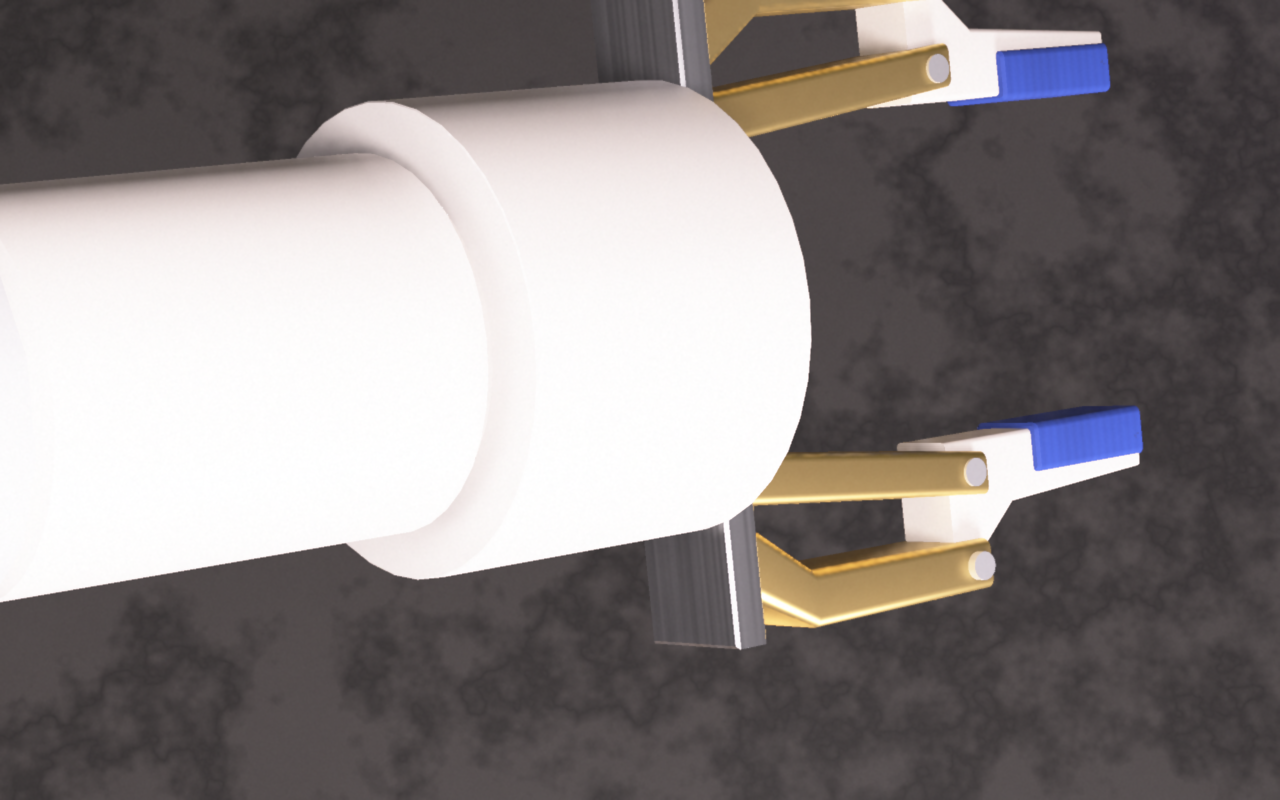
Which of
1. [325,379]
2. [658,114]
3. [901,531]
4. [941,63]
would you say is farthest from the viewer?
[901,531]

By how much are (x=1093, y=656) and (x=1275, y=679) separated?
0.272ft

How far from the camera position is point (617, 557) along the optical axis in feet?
5.250

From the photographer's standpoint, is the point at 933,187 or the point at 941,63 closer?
the point at 941,63

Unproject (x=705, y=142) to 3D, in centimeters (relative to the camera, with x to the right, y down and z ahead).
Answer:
(0.9, -3.7, 50.0)

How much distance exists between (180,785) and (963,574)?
1.065 metres

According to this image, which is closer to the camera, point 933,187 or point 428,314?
point 428,314

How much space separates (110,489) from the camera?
44.0 cm

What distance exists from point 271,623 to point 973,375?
1.128 ft

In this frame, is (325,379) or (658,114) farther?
(658,114)

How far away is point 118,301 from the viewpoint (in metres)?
0.439

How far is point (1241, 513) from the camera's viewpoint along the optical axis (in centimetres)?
160.4

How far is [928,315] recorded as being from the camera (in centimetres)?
162.8

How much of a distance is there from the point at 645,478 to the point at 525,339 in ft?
0.106

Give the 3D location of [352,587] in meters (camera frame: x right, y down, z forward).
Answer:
(-0.132, 0.086, 1.598)

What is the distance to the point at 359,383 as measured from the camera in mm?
459

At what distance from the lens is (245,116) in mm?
1655

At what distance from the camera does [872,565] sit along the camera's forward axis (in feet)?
1.776

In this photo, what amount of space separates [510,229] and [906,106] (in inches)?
47.17

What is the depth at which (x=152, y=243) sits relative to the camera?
0.447 metres

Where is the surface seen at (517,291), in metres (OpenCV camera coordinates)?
(-0.017, -0.015, 0.470)

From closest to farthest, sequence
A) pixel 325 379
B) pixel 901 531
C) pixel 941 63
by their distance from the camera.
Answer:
pixel 325 379, pixel 941 63, pixel 901 531

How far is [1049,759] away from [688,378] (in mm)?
1116
